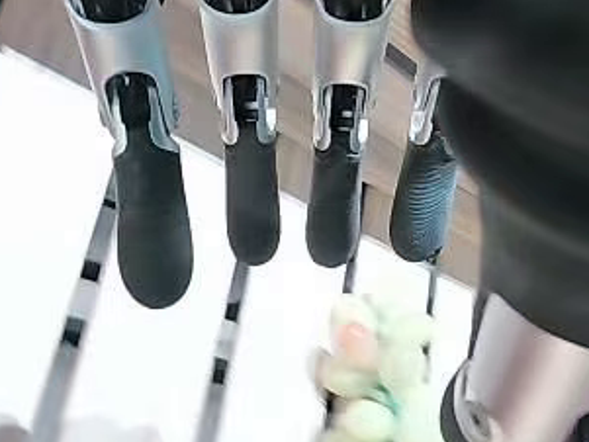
I want to know how far the point at x=419, y=169 is from the camera.
(A) 13 inches
(B) 4 inches
(C) 8 inches
(D) 6 inches
D
Let me know the depth of the point at x=298, y=296.
(A) 3 inches
(B) 6 inches
(C) 26 inches
(D) 12 inches
D
Quick check: how far is the point at x=261, y=220 from the point at x=298, y=296?
(A) 6 inches
(B) 4 inches
A
I'd like the distance from the camera to the point at x=261, y=220.
(A) 10 inches
(B) 4 inches
(C) 16 inches
(D) 6 inches
D
